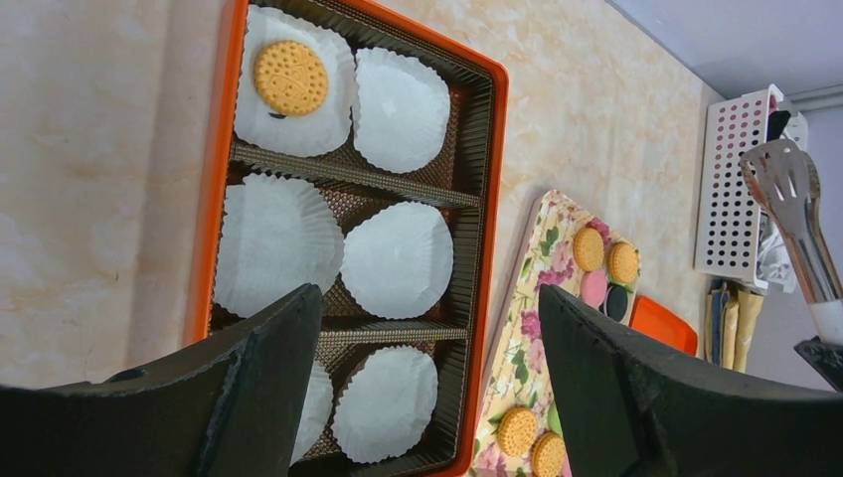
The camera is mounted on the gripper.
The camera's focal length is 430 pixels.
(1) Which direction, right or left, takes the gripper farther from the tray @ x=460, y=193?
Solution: left
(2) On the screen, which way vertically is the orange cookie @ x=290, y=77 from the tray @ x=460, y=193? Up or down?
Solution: up
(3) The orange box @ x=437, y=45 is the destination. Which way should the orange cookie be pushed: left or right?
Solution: right
